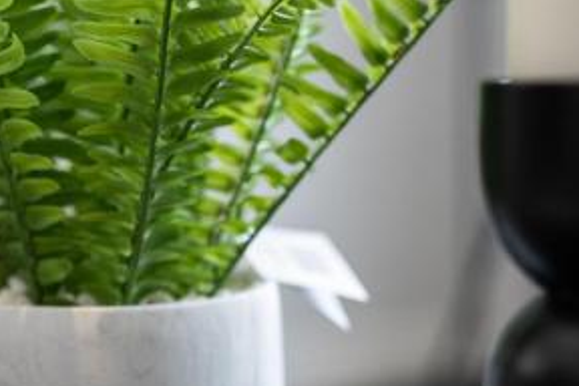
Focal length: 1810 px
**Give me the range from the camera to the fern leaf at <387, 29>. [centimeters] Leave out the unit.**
54.9

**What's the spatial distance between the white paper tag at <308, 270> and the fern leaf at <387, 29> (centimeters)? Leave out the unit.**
10.0

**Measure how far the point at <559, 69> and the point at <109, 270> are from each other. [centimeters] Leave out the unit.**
15.4

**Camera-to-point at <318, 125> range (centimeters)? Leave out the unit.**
56.5

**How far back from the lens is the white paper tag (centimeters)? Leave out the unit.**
60.9

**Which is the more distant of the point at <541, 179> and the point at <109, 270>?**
point at <109, 270>

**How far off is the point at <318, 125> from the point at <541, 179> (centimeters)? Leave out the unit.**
9.9

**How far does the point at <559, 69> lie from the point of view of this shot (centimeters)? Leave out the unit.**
48.8

